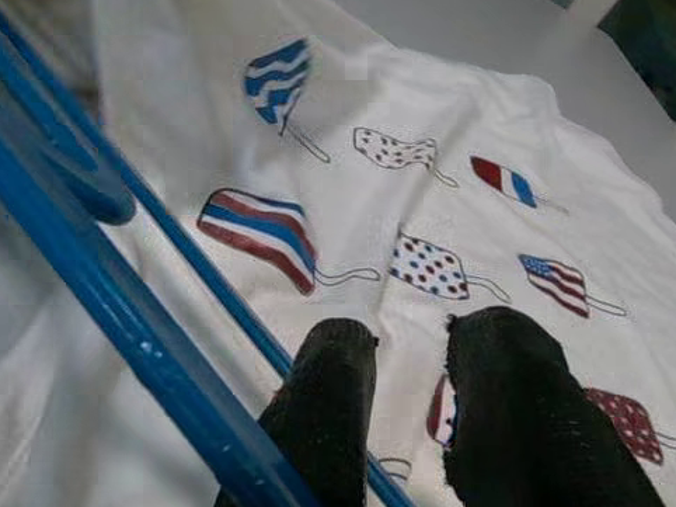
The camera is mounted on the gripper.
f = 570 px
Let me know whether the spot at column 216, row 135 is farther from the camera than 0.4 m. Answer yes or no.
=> No.
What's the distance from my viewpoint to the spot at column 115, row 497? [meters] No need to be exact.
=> 0.13 m.
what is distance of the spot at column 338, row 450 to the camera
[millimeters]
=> 66 mm.
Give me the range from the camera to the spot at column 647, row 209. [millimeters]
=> 448 mm.
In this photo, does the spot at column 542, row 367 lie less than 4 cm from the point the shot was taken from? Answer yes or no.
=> No.
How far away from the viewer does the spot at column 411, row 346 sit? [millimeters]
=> 221 mm.
